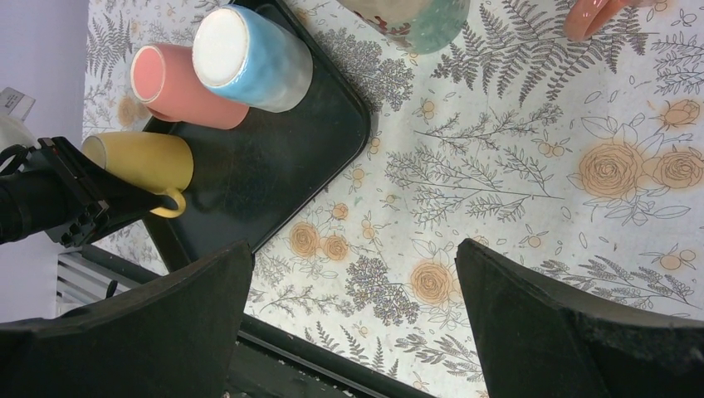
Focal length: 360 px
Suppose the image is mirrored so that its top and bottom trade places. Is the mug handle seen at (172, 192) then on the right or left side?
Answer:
left
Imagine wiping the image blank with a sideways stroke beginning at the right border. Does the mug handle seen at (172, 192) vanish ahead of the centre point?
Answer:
no
